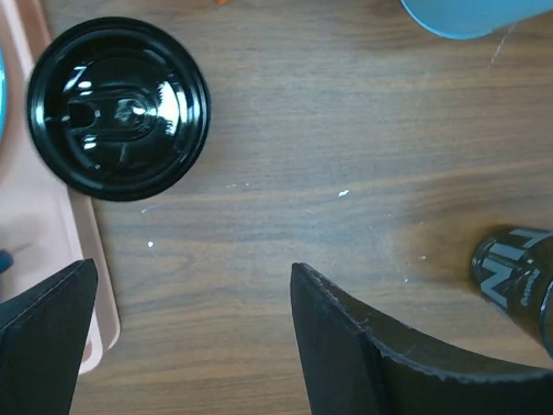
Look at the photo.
[request] Sharing only one half of the picture, right or left, which half would mostly leave out the takeout coffee?
[reply] right
[request] If the frame stays fixed, which way must the picture move to put the takeout coffee in the centre, left or right?
[reply] right
